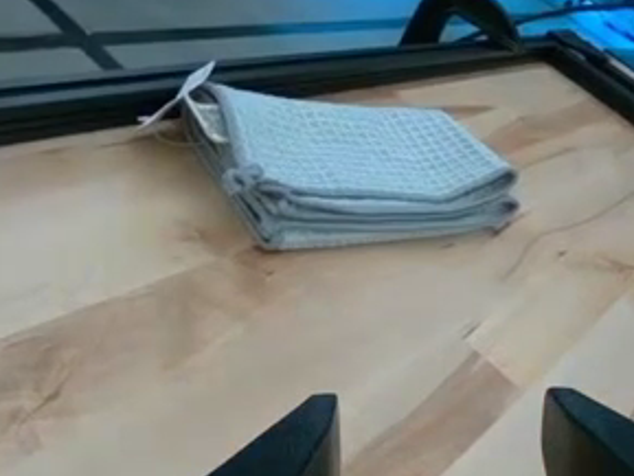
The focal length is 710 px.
> Tell me the distance from the viewpoint to the spot at (88, 1). [m] Roughly is fine.
approx. 2.39m
> Identify whichever of the spot at (428, 365) and the spot at (632, 187) lies farther from the camera.
the spot at (632, 187)
> How far from the camera would you say the spot at (211, 242) is in m? Roughly is fine.
approx. 0.32m
> What distance is there between the spot at (211, 242) and the spot at (610, 297) in m? Roughly is fine.
approx. 0.25m
> Looking at this photo, would you say the spot at (610, 297) is nearer to the camera than the spot at (584, 376)?
nope
